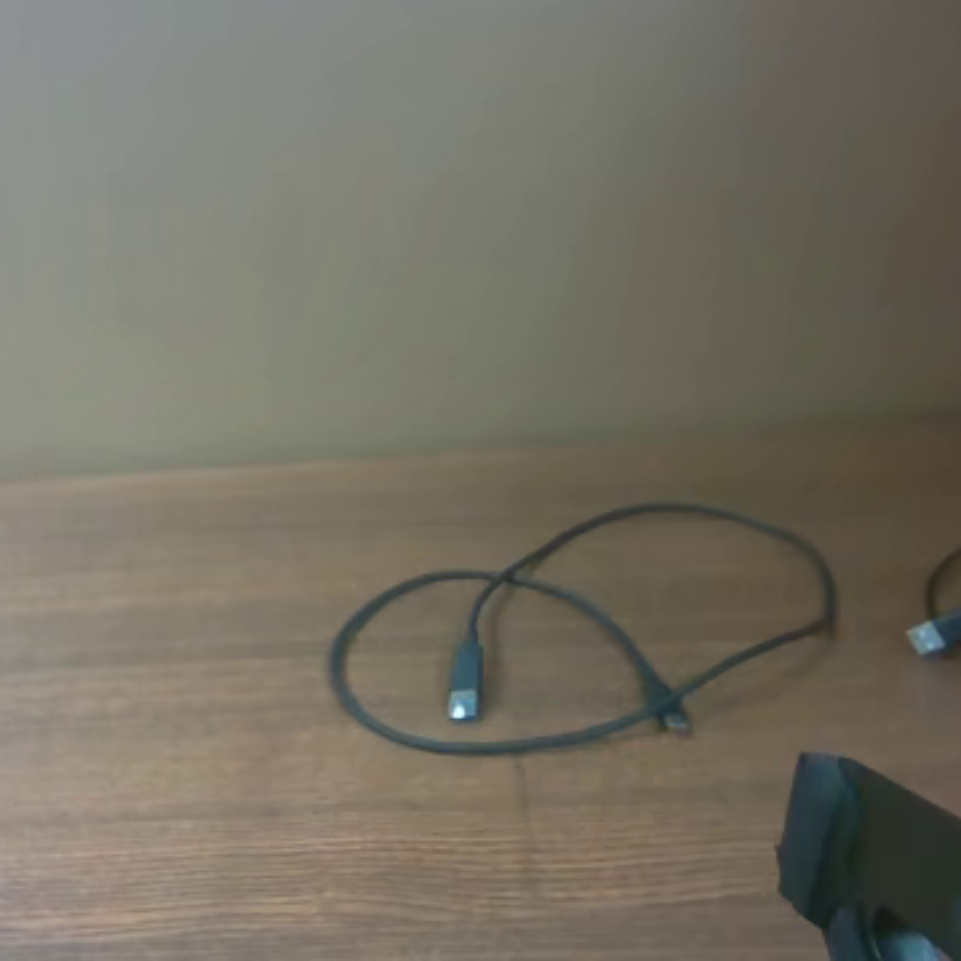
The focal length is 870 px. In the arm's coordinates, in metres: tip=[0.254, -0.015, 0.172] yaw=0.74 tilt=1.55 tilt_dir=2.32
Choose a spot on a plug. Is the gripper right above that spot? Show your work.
Plug: at (951, 628)
Spot straight below the gripper: below the image
Error right in the image ≈ 0.244 m
Error up in the image ≈ 0.259 m
Image right, in the arm's axes = (cos(yaw), sin(yaw)) = (cos(0.74), sin(0.74)) = (0.738, 0.674)
Image up, in the arm's axes = (-sin(yaw), cos(yaw)) = (-0.674, 0.738)
Move = error right × image right + error up × image up = 0.244 × (0.738, 0.674) + 0.259 × (-0.674, 0.738) = (0.006, 0.356) m
Goal = tip + move = (0.254, -0.015) + (0.006, 0.356) = (0.260, 0.341) m
Distance to move = √(0.006² + 0.356²) = 0.356 m
Lined up (within 0.02 m)? 0.356 ≥ 0.02, so no
